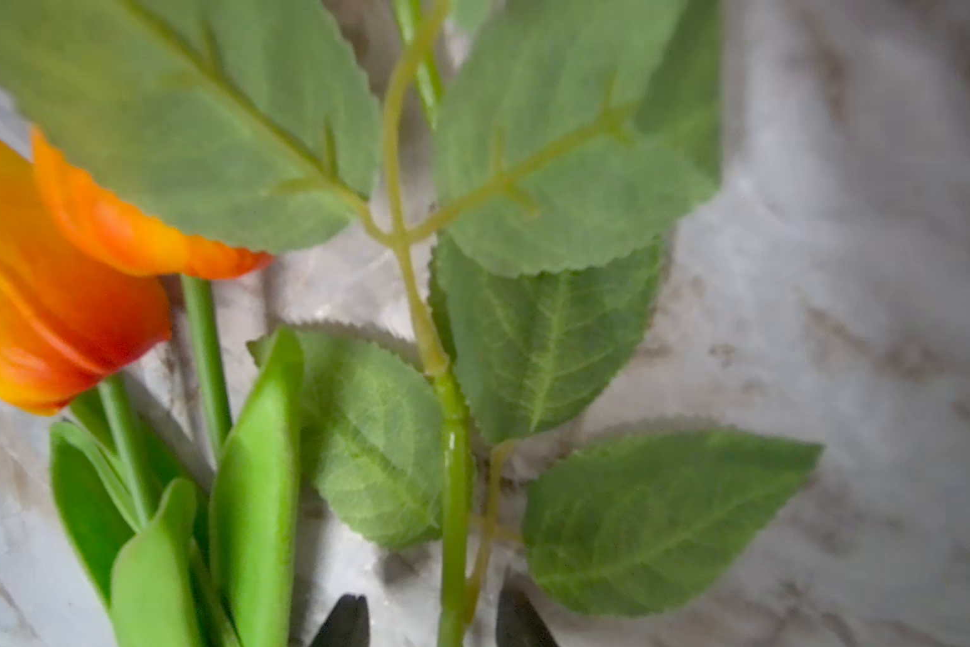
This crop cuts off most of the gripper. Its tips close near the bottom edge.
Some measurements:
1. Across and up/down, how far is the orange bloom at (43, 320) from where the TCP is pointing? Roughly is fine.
Left by 7 centimetres / up by 6 centimetres.
